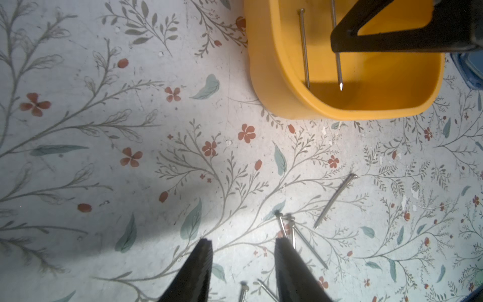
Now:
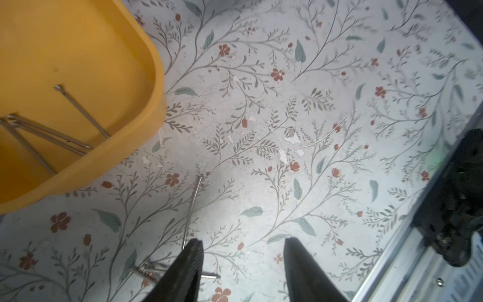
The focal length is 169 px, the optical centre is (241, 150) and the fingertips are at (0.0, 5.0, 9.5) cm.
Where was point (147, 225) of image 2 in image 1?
[301, 186]
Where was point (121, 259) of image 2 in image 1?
[273, 201]
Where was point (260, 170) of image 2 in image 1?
[386, 201]
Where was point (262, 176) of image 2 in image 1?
[385, 207]
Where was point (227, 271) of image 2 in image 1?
[333, 267]
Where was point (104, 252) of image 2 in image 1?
[264, 185]
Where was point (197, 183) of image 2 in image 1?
[346, 179]
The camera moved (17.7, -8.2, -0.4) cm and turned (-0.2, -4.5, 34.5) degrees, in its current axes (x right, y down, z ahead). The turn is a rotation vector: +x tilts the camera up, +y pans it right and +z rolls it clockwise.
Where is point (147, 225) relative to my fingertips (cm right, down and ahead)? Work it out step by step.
Same point in image 1: (301, 186)
Lens distortion: small
With the camera's turn undone = (301, 186) rotated by (0.2, 4.5, -34.5) degrees = (326, 141)
Parallax in x = 326 - 147 = 179 px
Pixels from centre = 326 - 241 = 85 px
Depth = (focal length · move right - pixels from centre · move ahead) / parallax = (169 · 17.7 - 85 · (-0.4)) / 179 = (2991.3 - (-34)) / 179 = 3025.3 / 179 = 16.9 cm
Right of the camera ≈ -9.4 cm
Down from the camera ≈ 7.0 cm
From the fingertips = (right, down, depth) - fingertips = (-9.4, 7.0, 16.9) - (0.0, 5.0, 9.5) = (-9.4, 2.0, 7.4) cm
Would closing now pinch that exact spot? no
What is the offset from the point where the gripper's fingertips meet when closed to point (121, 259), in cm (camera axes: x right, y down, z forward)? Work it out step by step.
Same point in image 1: (273, 201)
Lens distortion: small
With the camera's turn undone = (273, 201) rotated by (0.2, 4.5, -34.5) degrees = (310, 170)
Parallax in x = 310 - 121 = 189 px
Pixels from centre = 310 - 241 = 69 px
Depth = (focal length · move right - pixels from centre · move ahead) / parallax = (169 · 17.7 - 69 · (-0.4)) / 189 = (2991.3 - (-27.6)) / 189 = 3018.9 / 189 = 16.0 cm
Right of the camera ≈ -11.3 cm
Down from the camera ≈ 9.6 cm
From the fingertips = (right, down, depth) - fingertips = (-11.3, 9.6, 16.0) - (0.0, 5.0, 9.5) = (-11.3, 4.6, 6.5) cm
Would closing now pinch that exact spot? no
